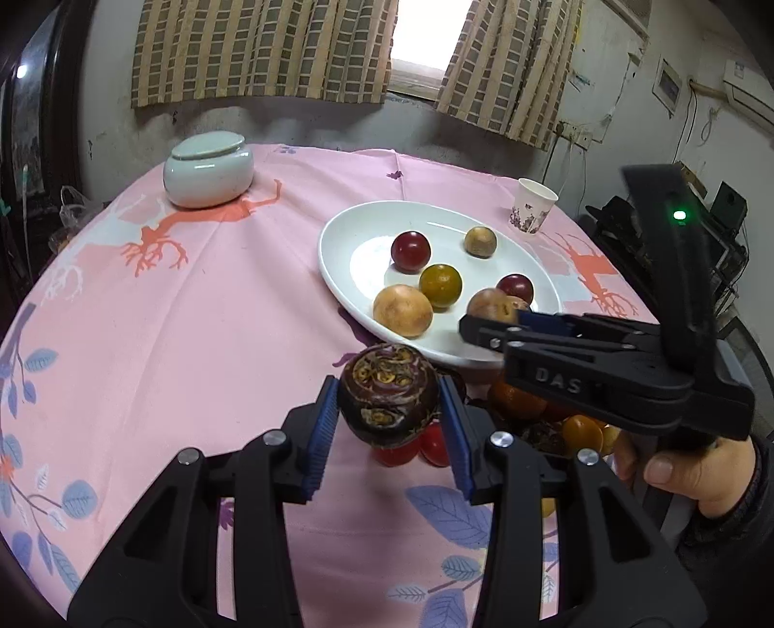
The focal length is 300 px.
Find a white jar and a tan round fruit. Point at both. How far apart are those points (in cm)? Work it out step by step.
White jar: at (208, 168), depth ~ 29.7 cm
Tan round fruit: at (401, 308), depth ~ 21.6 cm
Gap in the image plane ~ 29.4 cm
Depth gap = 29.7 - 21.6 = 8.1 cm
Distance = sqrt(gap in the image plane**2 + depth gap**2) = sqrt(29.4**2 + 8.1**2) = 30.5 cm
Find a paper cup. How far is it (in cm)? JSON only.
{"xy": [533, 201], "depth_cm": 40.2}
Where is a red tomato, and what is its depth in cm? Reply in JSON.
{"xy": [431, 441], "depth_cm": 16.8}
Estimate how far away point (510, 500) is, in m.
0.05
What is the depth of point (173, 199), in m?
0.31
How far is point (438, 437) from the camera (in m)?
0.17
